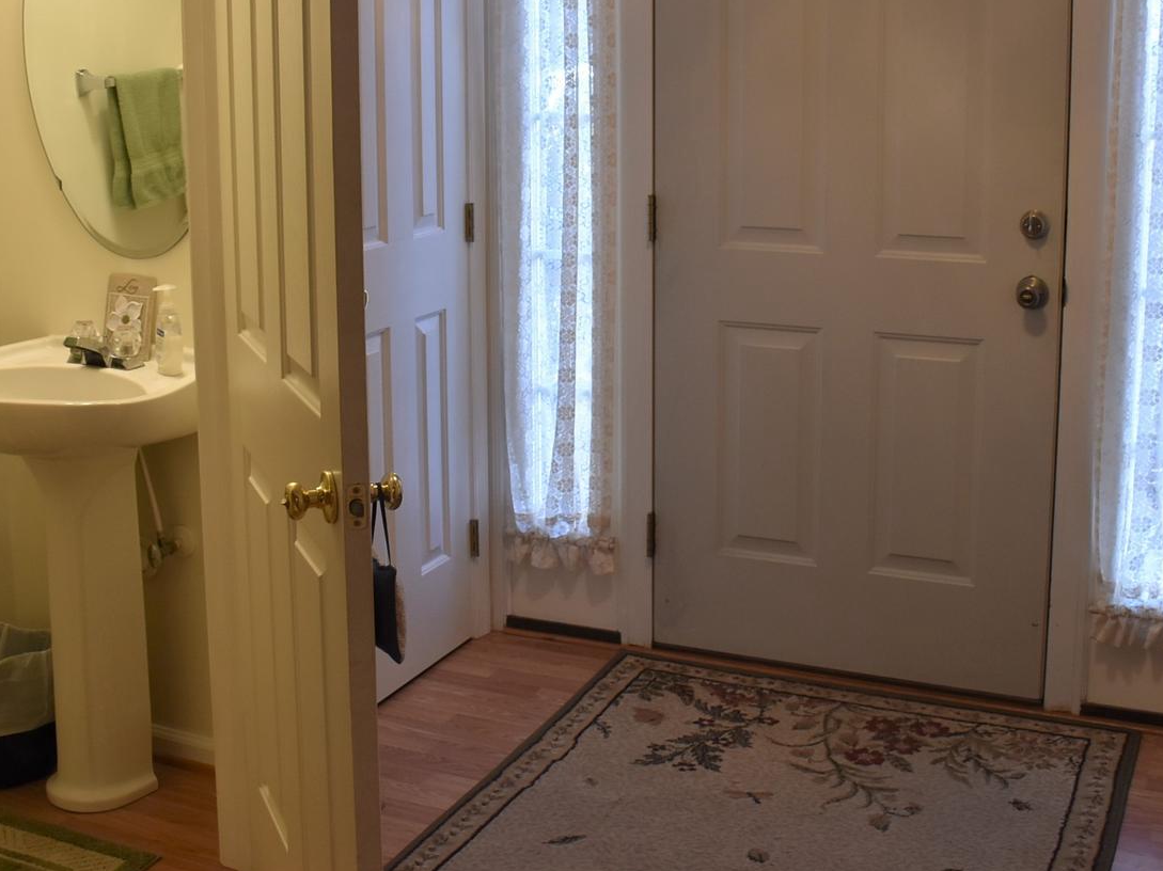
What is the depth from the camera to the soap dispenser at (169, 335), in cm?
305.1
